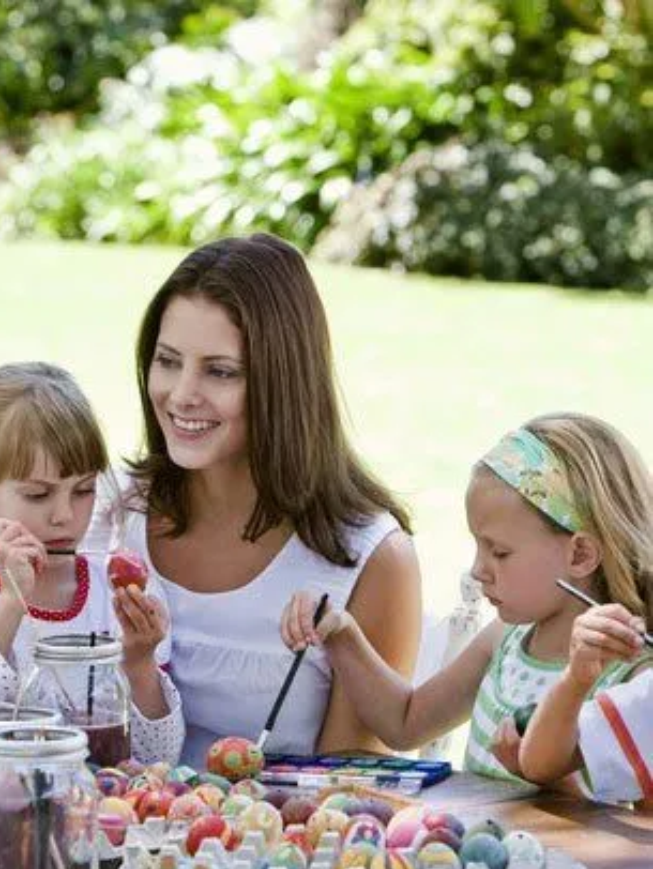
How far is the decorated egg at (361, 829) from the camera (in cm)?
283.4
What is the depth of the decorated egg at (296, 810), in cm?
298.0
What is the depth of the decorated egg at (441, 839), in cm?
282.2
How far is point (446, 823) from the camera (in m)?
2.859
